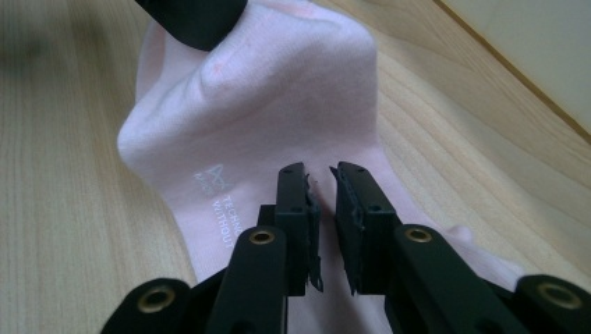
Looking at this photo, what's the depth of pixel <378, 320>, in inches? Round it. That's 3 inches.
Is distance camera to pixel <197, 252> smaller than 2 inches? no
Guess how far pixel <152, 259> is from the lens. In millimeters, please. It's 108 millimeters away.
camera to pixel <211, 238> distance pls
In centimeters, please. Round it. Pixel <211, 238> sits about 10 centimeters away.
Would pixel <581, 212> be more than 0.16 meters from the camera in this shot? no
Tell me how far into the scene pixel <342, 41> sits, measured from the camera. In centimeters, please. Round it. Pixel <342, 41> sits about 7 centimeters away.
